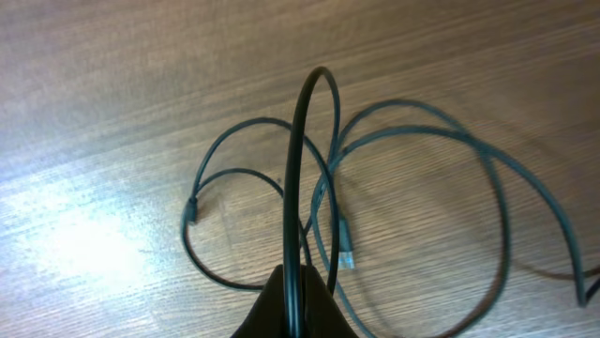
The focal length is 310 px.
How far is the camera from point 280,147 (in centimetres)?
24.4

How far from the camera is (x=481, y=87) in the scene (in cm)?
24.0

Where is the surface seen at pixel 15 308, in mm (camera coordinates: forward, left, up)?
(246, 229, -114)

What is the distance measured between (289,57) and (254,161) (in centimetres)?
8.9

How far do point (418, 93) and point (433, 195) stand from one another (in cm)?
8.2

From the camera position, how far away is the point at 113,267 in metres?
0.244

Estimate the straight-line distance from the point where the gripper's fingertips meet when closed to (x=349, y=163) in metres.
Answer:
0.156

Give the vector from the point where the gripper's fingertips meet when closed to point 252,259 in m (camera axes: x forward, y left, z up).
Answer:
(0.144, 0.035, -0.037)

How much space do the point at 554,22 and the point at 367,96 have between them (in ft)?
0.528

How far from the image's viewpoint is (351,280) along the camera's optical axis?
0.768 feet

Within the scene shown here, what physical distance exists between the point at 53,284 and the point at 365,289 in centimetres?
25.1

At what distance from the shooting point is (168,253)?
0.243 m

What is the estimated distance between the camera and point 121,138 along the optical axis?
0.252 m

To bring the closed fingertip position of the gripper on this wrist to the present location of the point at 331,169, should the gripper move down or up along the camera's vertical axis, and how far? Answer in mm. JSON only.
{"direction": "up", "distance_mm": 34}

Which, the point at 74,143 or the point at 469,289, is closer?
the point at 469,289

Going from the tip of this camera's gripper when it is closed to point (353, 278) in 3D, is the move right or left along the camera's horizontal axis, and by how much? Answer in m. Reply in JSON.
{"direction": "right", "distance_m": 0.044}

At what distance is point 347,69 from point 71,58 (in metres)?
0.235

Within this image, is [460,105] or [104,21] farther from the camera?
[104,21]

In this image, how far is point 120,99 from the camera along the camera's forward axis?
0.834ft

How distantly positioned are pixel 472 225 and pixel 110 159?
0.296 meters

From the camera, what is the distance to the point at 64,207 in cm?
25.0

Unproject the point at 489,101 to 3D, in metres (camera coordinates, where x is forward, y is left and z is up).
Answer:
(0.239, -0.153, 0.052)

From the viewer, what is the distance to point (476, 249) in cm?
23.1

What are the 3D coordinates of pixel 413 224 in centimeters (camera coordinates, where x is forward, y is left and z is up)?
(23.5, -9.0, -4.4)
